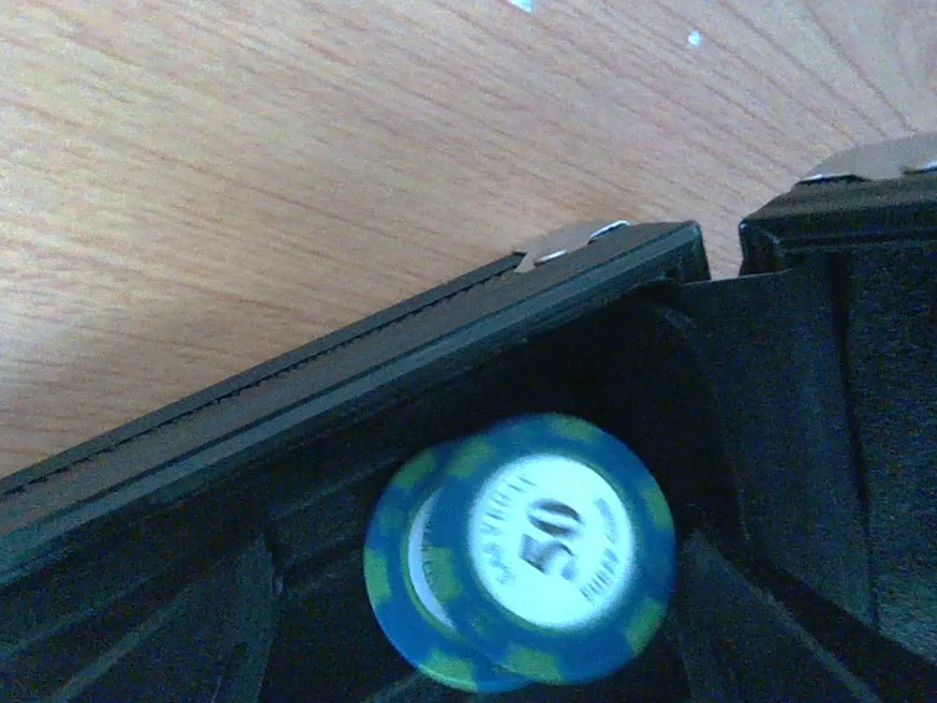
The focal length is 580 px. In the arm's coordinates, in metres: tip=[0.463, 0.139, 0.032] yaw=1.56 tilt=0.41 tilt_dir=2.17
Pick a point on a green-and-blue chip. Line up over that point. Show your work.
Green-and-blue chip: pixel (551, 530)
Spot straight below the gripper: (475, 553)
Offset right in the picture ≈ 0.005 m
Offset up in the picture ≈ 0.012 m
Picture right, in the arm's axes = (cos(yaw), sin(yaw)) = (cos(1.56), sin(1.56)) = (0.011, 1.000)
Picture up, in the arm's axes = (-sin(yaw), cos(yaw)) = (-1.000, 0.011)
Move = offset right × picture right + offset up × picture up = 0.005 × (0.011, 1.000) + 0.012 × (-1.000, 0.011) = (-0.012, 0.005) m
Goal = tip + move = (0.463, 0.139) + (-0.012, 0.005) = (0.451, 0.144) m
Distance to move = √((-0.012)² + 0.005²) = 0.013 m
Already lined up (within 0.02 m)? 0.013 < 0.02, so yes
